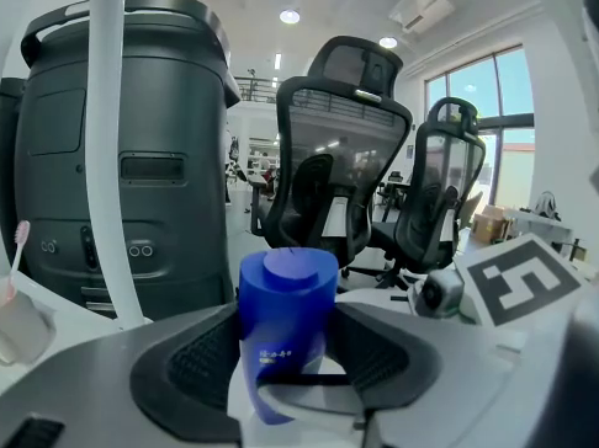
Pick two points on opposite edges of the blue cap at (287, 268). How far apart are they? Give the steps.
Actual span ~ 2.3 cm
Edge pixels: (264, 268), (318, 268)
Span in the image = 318 - 264 = 54 px
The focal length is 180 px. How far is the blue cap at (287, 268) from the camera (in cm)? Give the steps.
Depth = focal length * actual span / span in the image = 180 * 2.3 / 54 = 7.7 cm
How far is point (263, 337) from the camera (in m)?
0.076
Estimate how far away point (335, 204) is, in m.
0.674
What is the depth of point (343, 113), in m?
0.537
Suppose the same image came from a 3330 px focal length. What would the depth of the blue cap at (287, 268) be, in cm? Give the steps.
Depth = focal length * actual span / span in the image = 3330 * 2.3 / 54 = 141.8 cm
